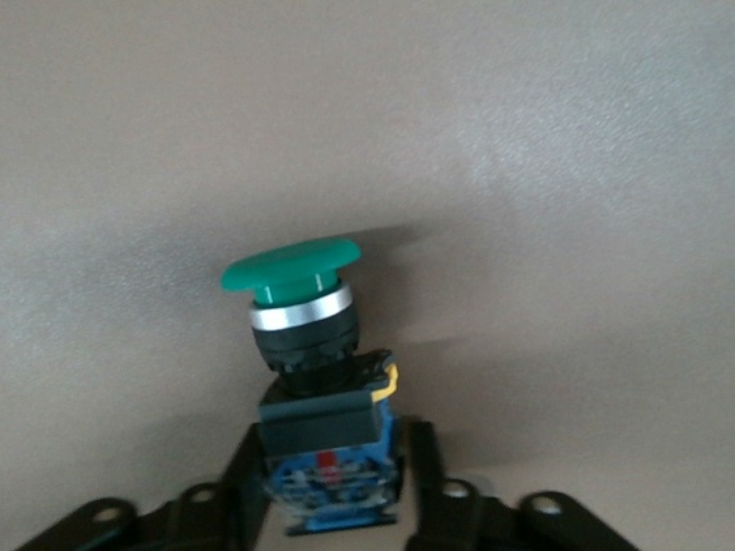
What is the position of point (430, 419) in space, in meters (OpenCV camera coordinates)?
(0.020, 0.046, 0.162)

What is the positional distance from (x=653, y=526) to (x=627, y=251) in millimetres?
89

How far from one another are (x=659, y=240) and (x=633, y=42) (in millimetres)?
57

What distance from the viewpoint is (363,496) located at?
0.139m

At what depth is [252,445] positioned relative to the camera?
0.144 m

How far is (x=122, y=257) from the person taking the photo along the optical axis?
166 mm

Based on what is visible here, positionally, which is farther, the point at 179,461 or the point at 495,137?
the point at 179,461

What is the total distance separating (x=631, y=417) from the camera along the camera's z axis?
155 mm

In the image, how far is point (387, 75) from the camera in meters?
0.148

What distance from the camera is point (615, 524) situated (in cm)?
16.0

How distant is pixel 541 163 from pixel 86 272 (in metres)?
0.149

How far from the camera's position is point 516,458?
0.528 ft

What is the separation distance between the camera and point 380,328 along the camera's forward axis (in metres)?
0.159

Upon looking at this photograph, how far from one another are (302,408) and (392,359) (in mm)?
30

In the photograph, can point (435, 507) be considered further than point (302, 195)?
No

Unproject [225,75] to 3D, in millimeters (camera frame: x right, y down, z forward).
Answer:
(-43, -61, 153)

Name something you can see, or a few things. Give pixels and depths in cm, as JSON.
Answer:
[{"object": "green cap", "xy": [291, 269], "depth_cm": 13.1}]

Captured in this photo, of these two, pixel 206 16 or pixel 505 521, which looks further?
pixel 206 16
